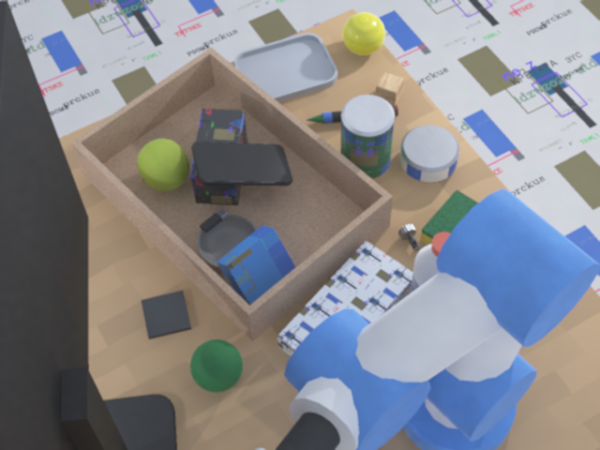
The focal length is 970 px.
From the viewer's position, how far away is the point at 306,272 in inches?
49.88

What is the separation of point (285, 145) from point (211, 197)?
149mm

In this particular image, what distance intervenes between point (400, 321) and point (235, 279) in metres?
0.323

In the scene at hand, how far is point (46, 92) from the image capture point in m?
2.336

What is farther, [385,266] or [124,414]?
[385,266]

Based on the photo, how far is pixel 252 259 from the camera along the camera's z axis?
4.192 ft

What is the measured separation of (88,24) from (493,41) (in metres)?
1.012

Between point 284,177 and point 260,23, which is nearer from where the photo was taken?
point 284,177

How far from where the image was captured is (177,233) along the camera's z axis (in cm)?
137.6

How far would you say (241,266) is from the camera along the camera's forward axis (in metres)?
1.270

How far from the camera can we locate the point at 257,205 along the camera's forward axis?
1399 millimetres

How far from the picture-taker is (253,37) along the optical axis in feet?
7.934

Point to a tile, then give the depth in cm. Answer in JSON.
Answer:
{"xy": [166, 314], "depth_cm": 130.2}

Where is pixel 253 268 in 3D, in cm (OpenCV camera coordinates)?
(-6.1, 5.7, 128.0)

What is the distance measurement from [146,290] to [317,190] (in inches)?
11.18

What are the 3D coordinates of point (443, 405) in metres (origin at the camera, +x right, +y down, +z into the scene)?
(0.163, 0.204, 1.102)

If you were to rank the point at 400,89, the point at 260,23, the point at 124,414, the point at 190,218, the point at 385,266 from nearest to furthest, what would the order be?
1. the point at 124,414
2. the point at 385,266
3. the point at 190,218
4. the point at 400,89
5. the point at 260,23

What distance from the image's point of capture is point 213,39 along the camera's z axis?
2.416m

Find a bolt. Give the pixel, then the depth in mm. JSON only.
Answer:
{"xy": [409, 235], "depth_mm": 1350}
